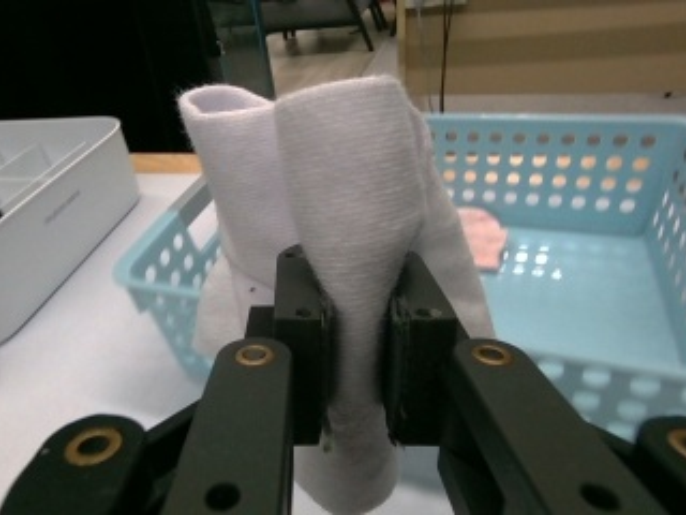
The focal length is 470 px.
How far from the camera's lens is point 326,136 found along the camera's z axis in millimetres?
77

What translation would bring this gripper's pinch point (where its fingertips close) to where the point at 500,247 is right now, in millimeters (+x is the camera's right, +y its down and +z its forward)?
(109, -13, 220)

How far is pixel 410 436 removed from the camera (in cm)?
8.2

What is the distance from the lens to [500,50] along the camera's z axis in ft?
4.547

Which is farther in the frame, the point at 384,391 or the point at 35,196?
the point at 35,196

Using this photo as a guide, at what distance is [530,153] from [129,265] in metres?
0.270

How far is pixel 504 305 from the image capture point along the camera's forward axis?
300mm

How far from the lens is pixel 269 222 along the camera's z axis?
0.096 meters

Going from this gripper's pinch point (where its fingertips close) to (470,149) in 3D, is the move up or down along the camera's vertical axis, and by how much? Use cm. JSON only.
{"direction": "up", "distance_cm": 8.4}

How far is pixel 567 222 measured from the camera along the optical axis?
1.153ft

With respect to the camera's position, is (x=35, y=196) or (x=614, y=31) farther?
(x=614, y=31)

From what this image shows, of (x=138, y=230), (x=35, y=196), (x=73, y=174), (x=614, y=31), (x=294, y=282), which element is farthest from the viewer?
(x=614, y=31)

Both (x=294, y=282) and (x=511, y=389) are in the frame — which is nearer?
(x=511, y=389)

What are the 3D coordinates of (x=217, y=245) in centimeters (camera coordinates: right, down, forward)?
(-8.4, -0.8, 30.6)

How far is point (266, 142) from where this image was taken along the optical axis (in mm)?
88

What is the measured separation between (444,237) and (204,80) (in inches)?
60.65

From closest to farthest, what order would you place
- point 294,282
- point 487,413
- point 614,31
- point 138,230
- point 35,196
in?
1. point 487,413
2. point 294,282
3. point 35,196
4. point 138,230
5. point 614,31

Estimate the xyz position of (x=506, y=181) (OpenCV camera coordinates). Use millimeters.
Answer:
(119, -55, 348)

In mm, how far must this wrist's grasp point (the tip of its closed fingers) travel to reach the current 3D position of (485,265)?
230

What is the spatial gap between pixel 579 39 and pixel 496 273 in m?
1.304

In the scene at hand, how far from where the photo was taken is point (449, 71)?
4.759 feet

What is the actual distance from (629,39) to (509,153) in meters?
1.283

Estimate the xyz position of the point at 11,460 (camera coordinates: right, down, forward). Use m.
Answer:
(-0.182, 0.112, 0.242)

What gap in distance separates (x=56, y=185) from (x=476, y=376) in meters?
0.367

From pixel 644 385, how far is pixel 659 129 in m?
0.203

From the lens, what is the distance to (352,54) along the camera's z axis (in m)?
3.129

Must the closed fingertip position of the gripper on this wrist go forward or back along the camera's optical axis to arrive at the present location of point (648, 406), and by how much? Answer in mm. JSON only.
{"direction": "forward", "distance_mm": 64}
